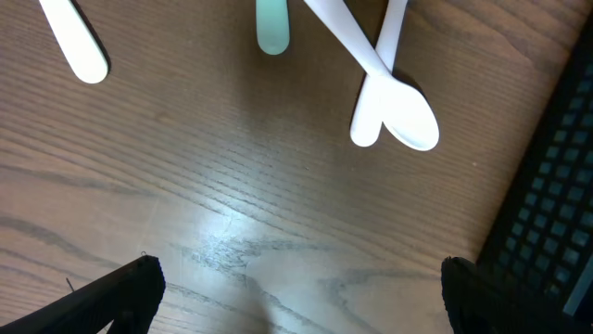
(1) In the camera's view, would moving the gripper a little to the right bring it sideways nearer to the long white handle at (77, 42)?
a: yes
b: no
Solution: b
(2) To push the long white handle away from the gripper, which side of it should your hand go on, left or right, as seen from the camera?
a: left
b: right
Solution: b
